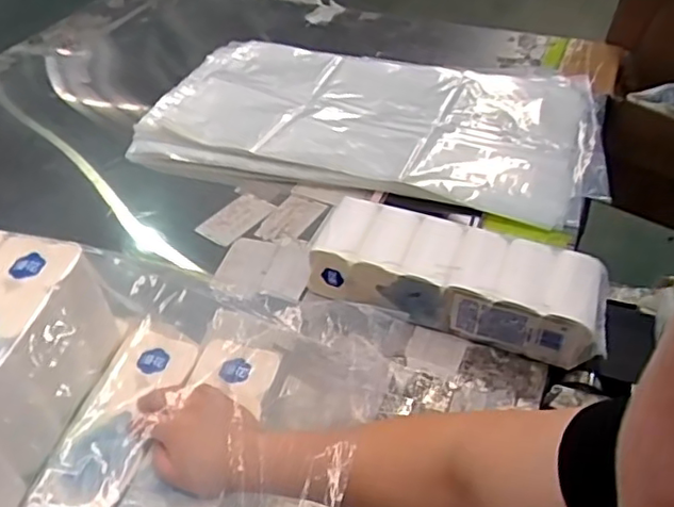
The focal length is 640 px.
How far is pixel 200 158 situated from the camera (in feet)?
3.882

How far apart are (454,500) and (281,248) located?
611mm

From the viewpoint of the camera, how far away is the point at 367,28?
1.684m

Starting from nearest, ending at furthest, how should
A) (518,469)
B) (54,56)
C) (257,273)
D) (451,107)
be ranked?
(518,469) < (257,273) < (451,107) < (54,56)

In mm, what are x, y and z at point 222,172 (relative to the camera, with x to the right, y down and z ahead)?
(-210, -148, 1165)

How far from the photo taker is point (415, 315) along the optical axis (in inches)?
34.57

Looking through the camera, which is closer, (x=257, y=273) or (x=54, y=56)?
(x=257, y=273)

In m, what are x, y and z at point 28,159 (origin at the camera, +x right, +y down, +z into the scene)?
(-0.582, -0.178, 1.206)

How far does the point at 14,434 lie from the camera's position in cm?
56.2

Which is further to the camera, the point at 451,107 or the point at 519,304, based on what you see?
the point at 451,107

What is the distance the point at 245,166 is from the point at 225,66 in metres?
0.363

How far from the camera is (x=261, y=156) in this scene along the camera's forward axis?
116.5 centimetres

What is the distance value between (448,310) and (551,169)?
1.415 feet

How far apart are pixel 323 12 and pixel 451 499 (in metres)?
1.529

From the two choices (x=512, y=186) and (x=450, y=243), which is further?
(x=512, y=186)

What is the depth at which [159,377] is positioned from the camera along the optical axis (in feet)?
2.228

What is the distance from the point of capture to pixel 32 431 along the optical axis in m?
0.584

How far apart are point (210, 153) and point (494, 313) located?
2.044 feet

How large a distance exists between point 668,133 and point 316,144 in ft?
2.394

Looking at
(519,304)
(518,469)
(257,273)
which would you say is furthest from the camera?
(257,273)

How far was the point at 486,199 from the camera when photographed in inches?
41.88

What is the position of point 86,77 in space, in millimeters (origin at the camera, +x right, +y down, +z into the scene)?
(-589, -415, 1505)

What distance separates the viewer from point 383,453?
1.609 feet
